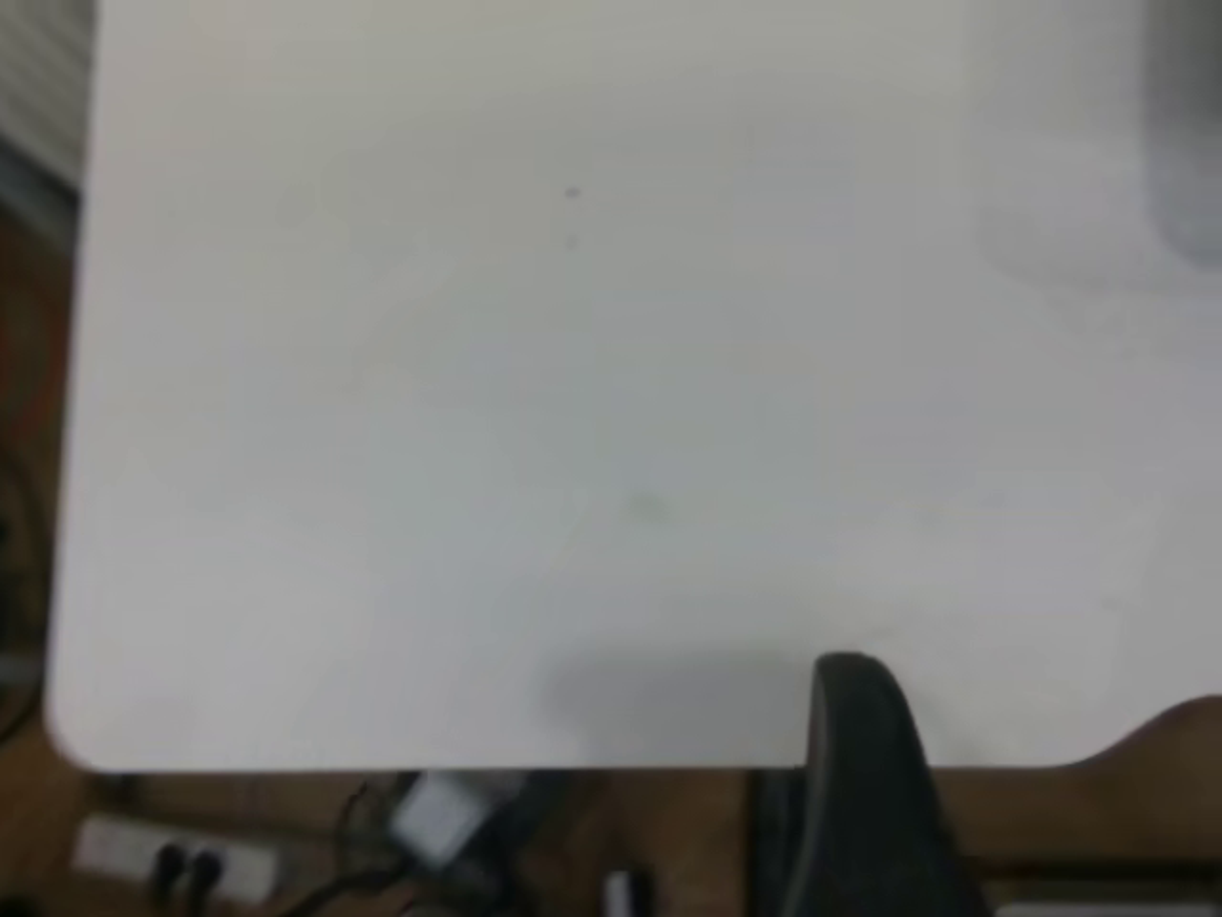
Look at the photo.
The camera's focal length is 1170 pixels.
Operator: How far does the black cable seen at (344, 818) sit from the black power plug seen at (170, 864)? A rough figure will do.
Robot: Around 210 millimetres
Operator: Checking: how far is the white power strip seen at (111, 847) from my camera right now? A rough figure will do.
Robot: Around 1431 millimetres
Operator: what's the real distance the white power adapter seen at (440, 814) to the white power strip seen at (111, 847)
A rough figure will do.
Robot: Around 433 millimetres
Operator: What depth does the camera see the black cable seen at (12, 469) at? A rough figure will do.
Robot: Around 1496 millimetres
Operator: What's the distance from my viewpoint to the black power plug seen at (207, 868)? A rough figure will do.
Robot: Around 1398 millimetres
